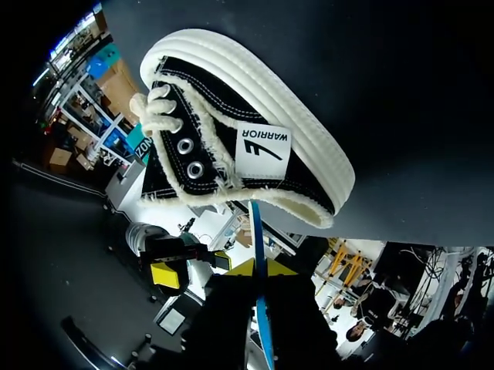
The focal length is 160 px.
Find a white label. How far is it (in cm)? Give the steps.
Location: (263, 144)
Edge pixels: (261, 178), (265, 124)
Span in the image = √((265 − 261)² + (178 − 124)²) = 54 px
True span ≈ 3.5 cm
Depth = focal length × true span ÷ span in the image = 160 × 3.5 ÷ 54 = 10.4 cm
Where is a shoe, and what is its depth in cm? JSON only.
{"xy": [210, 86], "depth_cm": 8.8}
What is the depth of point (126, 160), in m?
2.479
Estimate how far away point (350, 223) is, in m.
0.206
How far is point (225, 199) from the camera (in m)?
0.098
